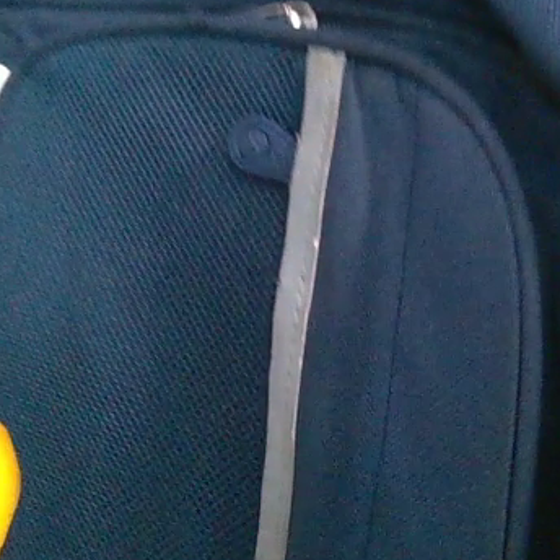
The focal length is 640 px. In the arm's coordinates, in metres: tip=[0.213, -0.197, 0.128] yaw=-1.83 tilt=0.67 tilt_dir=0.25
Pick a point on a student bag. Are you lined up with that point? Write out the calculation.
Student bag: pixel (145, 323)
Spot straight below the gripper: (419, 409)
Error right in the picture ≈ -0.072 m
Error up in the picture ≈ 0.018 m
Picture right, in the arm's axes = (cos(yaw), sin(yaw)) = (cos(-1.83), sin(-1.83)) = (-0.256, -0.967)
Picture up, in the arm's axes = (-sin(yaw), cos(yaw)) = (0.967, -0.256)
Move = error right × picture right + error up × picture up = -0.072 × (-0.256, -0.967) + 0.018 × (0.967, -0.256) = (0.036, 0.065) m
Target = tip + move = (0.213, -0.197) + (0.036, 0.065) = (0.249, -0.132) m
Length of the move = √(0.036² + 0.065²) = 0.074 m
Lined up (within 0.02 m)? 0.074 ≥ 0.02, so no
